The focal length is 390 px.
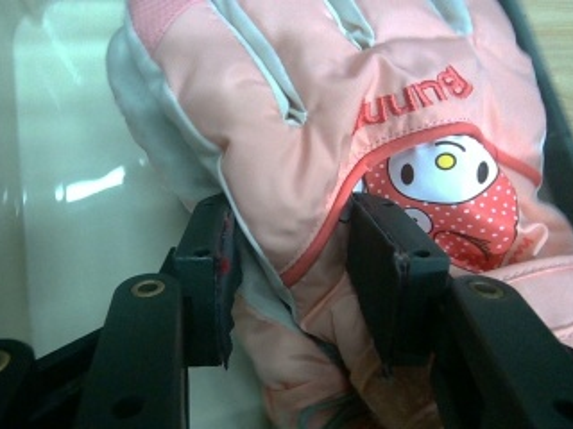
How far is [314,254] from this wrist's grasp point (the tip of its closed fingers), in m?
0.03

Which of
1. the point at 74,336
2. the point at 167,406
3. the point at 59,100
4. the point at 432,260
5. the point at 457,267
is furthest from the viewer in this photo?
the point at 59,100

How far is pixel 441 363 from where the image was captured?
0.07m

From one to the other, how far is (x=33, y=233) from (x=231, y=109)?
0.12 meters

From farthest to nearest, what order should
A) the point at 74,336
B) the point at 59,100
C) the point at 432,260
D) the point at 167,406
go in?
the point at 59,100, the point at 74,336, the point at 432,260, the point at 167,406

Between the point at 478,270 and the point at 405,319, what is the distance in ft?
0.10

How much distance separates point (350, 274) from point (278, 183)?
28mm

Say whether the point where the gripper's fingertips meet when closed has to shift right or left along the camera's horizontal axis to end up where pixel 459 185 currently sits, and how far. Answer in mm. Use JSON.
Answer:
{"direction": "right", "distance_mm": 36}

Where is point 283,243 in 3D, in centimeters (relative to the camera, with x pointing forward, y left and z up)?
(8.5, 0.1, -0.6)

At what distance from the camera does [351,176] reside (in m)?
0.09

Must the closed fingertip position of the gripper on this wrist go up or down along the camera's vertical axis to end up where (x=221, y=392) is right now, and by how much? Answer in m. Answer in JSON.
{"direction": "down", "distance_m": 0.065}

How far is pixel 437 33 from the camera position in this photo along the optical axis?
9.4 centimetres

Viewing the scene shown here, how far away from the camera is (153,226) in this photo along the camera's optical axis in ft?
0.55

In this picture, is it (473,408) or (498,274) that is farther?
(498,274)

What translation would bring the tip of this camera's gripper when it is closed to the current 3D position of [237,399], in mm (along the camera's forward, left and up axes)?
(43, 21, -68)

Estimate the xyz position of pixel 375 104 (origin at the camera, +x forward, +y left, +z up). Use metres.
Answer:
(0.085, -0.019, 0.024)

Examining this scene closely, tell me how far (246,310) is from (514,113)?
0.08 meters

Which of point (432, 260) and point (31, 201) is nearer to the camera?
point (432, 260)

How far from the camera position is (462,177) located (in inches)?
3.40

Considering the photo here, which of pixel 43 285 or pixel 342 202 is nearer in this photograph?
pixel 342 202

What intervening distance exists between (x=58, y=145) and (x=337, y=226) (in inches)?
5.37

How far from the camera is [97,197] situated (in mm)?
161

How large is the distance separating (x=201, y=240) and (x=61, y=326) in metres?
0.11

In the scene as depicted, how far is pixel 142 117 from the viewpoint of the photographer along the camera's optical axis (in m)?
0.09

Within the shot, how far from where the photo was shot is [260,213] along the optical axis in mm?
82

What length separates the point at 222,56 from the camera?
83mm

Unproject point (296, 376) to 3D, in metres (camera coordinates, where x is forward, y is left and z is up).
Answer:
(0.096, -0.002, -0.040)
